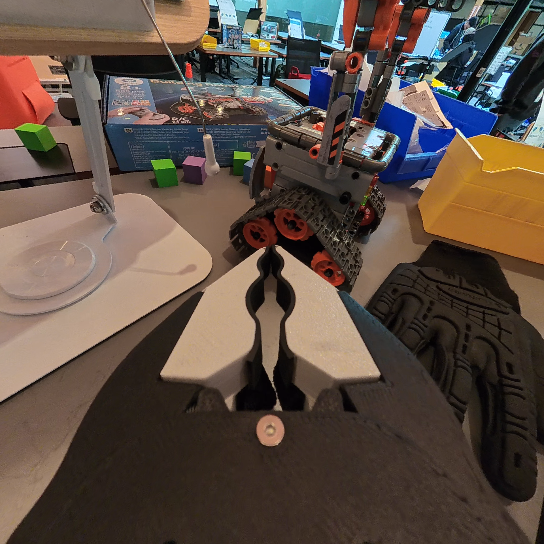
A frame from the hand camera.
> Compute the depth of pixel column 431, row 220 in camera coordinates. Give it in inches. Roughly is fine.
Close to 12 inches.
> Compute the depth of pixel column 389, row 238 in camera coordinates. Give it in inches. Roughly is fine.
Close to 12 inches.
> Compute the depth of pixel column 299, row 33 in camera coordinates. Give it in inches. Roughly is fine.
Close to 148 inches.
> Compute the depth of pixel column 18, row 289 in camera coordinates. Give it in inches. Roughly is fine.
Close to 7 inches.
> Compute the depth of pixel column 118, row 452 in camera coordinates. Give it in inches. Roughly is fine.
Close to 2 inches.
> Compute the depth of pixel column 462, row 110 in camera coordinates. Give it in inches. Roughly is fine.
Close to 17 inches.
